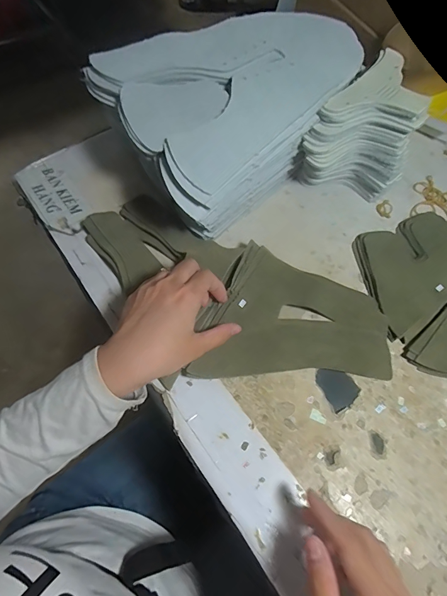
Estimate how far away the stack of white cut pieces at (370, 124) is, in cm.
41.9
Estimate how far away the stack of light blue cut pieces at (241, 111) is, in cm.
42.6
